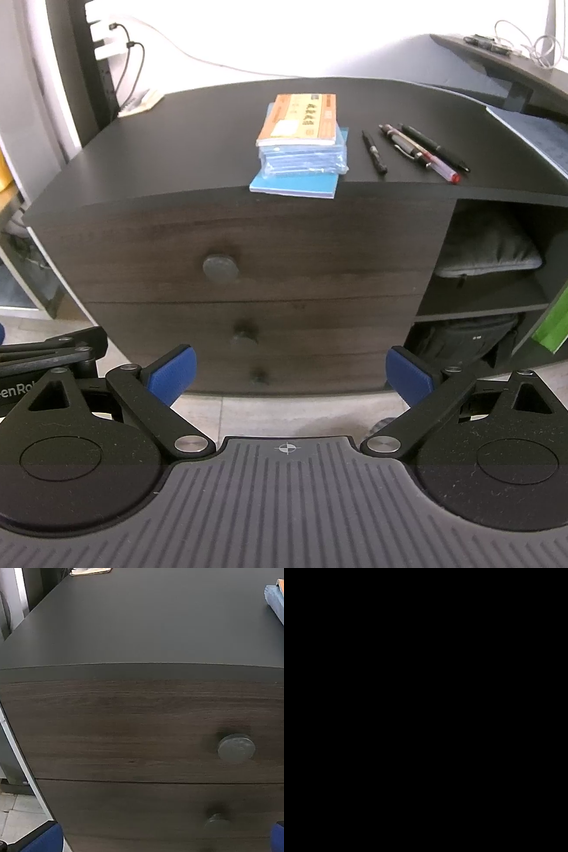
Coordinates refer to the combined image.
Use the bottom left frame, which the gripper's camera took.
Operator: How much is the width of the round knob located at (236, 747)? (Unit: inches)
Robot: 1.9 inches
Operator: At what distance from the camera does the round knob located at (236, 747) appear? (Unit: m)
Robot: 0.393 metres
